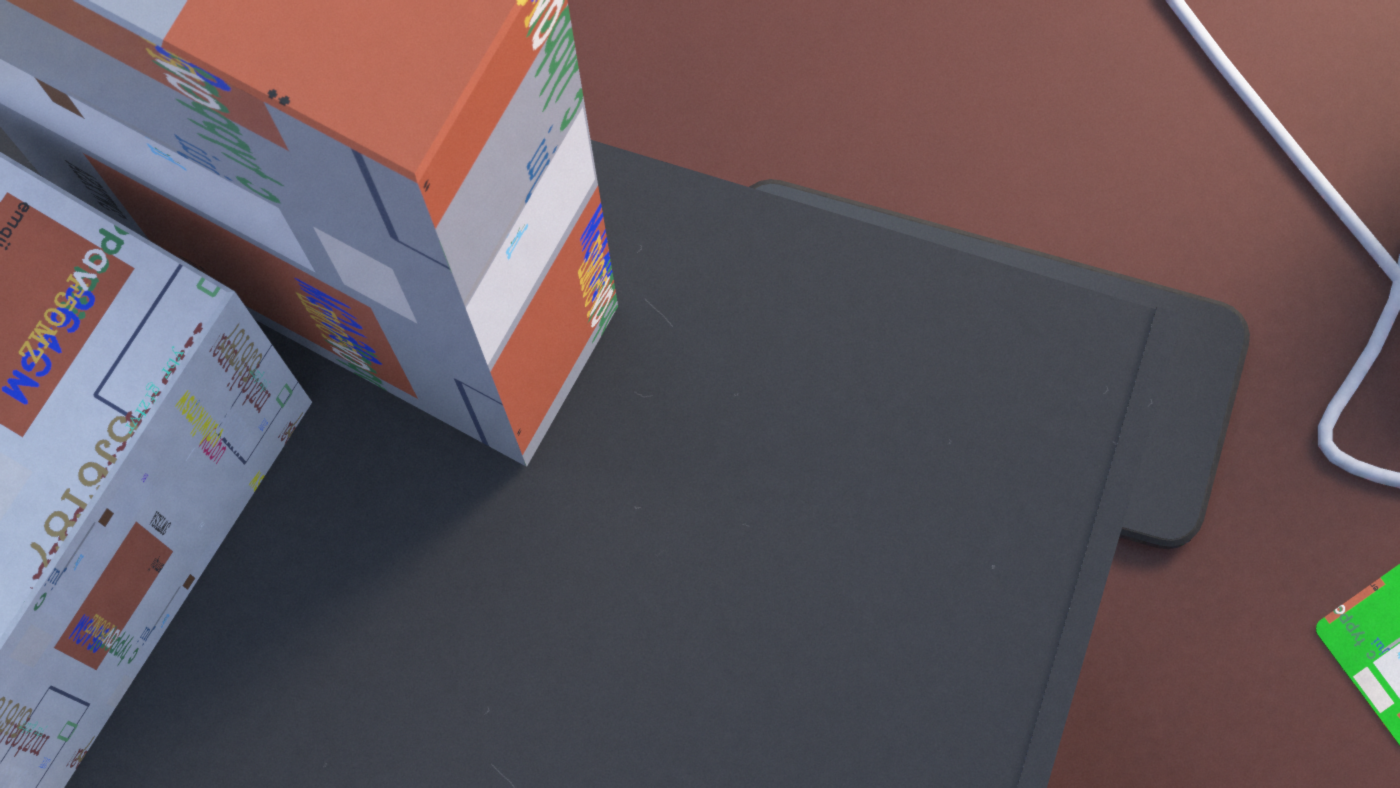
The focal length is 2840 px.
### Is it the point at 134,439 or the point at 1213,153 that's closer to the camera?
Measured from the camera, the closer of the point at 134,439 and the point at 1213,153 is the point at 134,439.

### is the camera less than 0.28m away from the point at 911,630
nope

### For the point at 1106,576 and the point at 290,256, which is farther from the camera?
Out of the point at 1106,576 and the point at 290,256, the one further from the camera is the point at 1106,576.

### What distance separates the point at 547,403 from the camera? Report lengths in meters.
As far as I can tell, the point at 547,403 is 0.520m from the camera.

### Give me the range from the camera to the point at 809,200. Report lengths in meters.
The point at 809,200 is at a depth of 0.869m.

